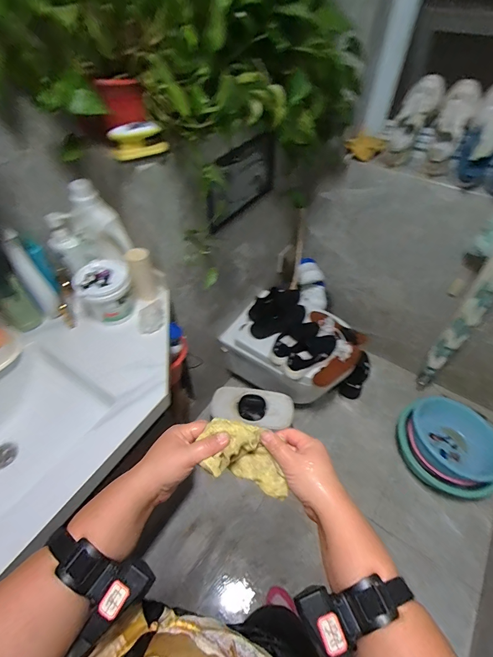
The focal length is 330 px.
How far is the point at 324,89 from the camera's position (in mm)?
981

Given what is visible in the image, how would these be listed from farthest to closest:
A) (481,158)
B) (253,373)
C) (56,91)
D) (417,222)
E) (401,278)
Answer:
(253,373), (401,278), (417,222), (481,158), (56,91)

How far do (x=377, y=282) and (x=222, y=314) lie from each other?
77.3 cm

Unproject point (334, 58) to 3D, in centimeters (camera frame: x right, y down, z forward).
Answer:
(22.9, -70.2, 86.0)

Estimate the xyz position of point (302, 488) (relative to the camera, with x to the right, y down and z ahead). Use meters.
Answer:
(0.065, 0.187, 0.386)

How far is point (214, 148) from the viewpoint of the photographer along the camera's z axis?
0.78 metres

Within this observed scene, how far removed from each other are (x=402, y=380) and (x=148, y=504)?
153.4cm

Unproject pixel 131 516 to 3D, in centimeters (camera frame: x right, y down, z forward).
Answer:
(-12.6, 20.5, 36.1)

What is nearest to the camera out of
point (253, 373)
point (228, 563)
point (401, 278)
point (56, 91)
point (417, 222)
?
point (56, 91)

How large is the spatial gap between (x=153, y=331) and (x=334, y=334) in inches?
29.46

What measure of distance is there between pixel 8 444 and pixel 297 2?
1216 millimetres

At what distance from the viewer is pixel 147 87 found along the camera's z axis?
623 millimetres

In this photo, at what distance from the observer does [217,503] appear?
129.0 centimetres

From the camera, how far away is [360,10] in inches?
38.91

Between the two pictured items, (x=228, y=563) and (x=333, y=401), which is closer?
(x=228, y=563)

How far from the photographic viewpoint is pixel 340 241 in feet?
4.96

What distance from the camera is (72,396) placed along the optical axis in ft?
2.67

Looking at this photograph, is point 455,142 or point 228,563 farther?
point 228,563

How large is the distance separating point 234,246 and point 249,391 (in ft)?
1.84

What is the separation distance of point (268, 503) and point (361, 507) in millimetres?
369

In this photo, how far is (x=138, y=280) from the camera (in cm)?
87.8

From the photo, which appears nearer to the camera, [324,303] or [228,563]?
[228,563]

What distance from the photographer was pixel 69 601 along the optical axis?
0.31 metres
